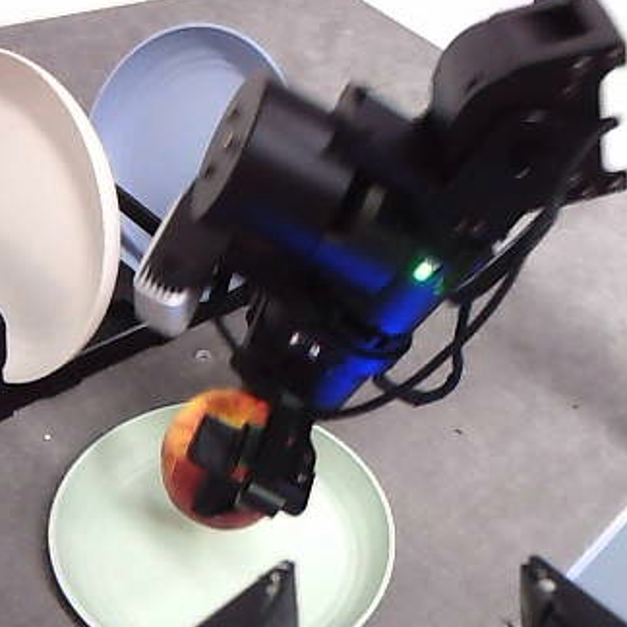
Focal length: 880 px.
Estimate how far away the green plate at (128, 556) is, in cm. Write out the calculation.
Real size ≈ 20.2 cm
Edges: (47, 530), (393, 538)
Size in pixels = sqrt((393 - 47)^2 + (538 - 530)^2) = 346 px
Distance from the camera = focal length * real size / size in pixels = 880 * 20.2 / 346 = 51.4 cm
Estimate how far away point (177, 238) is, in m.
0.380
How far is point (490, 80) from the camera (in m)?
0.308
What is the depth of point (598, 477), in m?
0.658
